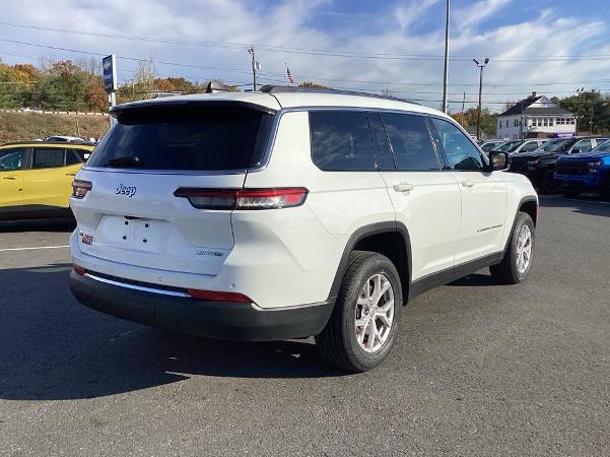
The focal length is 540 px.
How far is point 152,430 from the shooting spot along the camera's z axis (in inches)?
118

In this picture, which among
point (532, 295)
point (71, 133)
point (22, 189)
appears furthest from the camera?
point (71, 133)

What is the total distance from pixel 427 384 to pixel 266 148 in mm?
1865

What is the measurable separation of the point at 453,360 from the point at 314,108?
2079mm

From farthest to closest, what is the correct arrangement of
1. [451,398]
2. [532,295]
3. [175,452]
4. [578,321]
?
[532,295]
[578,321]
[451,398]
[175,452]

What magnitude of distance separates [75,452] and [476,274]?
5.09 metres

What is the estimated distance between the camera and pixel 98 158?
149 inches

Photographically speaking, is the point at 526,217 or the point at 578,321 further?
the point at 526,217

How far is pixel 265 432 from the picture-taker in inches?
118

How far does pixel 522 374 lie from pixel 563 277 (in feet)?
10.5

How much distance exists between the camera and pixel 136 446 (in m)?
2.84

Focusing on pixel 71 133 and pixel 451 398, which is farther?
pixel 71 133

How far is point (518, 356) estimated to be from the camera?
13.2ft

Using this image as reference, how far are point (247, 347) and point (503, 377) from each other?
6.23 feet

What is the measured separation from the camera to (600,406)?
325 centimetres

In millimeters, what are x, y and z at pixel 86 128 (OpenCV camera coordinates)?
(-30334, -13897, 75117)

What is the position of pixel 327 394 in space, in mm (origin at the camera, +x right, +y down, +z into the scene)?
(142, 1058, 3436)

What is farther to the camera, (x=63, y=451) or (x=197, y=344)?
(x=197, y=344)

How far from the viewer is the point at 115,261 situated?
3471mm

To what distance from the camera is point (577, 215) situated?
493 inches

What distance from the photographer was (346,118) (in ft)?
12.5

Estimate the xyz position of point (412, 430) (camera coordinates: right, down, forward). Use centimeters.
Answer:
(60, 112, 300)

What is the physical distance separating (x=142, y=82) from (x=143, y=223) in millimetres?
60067
